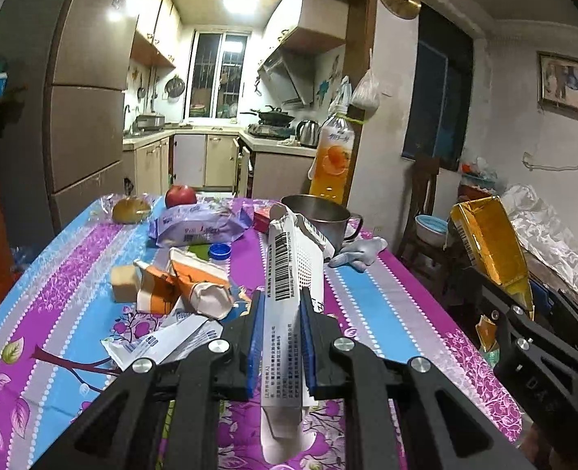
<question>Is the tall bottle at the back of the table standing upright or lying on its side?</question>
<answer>The tall bottle is standing upright.</answer>
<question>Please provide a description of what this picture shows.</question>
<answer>A black gripper holds a white package with printed text above a table covered with a striped, patterned cloth and strewn with wrappers, a red apple, a pot and a bottle, with a kitchen in the background.</answer>
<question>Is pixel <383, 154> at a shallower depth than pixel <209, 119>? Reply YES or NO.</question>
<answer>YES.</answer>
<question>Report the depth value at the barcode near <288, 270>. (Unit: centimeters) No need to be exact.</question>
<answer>12 cm or so.</answer>
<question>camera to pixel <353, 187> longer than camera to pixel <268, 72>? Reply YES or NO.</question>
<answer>NO.</answer>
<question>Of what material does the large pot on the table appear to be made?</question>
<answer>Shiny metal</answer>
